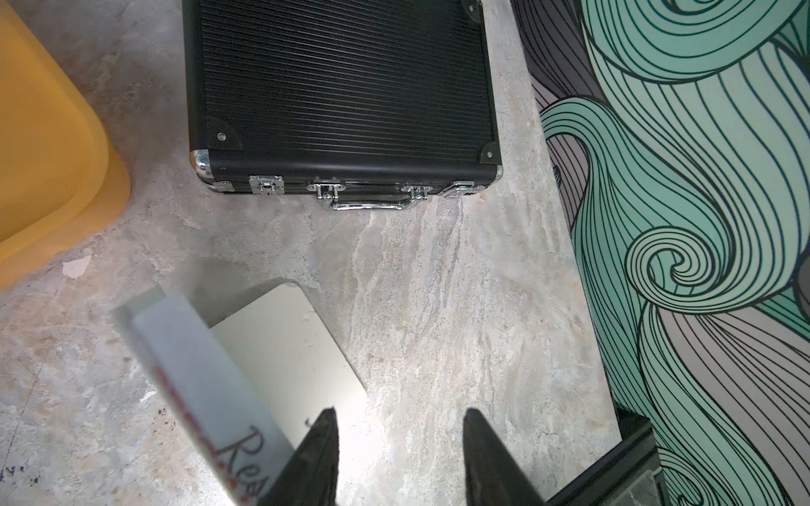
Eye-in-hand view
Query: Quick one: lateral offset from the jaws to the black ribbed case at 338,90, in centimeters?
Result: 5.5 cm to the left
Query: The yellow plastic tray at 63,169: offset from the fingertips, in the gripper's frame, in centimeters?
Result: 27.3 cm to the left, 4.4 cm up, 17.4 cm forward
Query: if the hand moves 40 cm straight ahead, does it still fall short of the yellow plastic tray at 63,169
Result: no
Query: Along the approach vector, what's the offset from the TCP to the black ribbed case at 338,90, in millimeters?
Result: approx. 232 mm
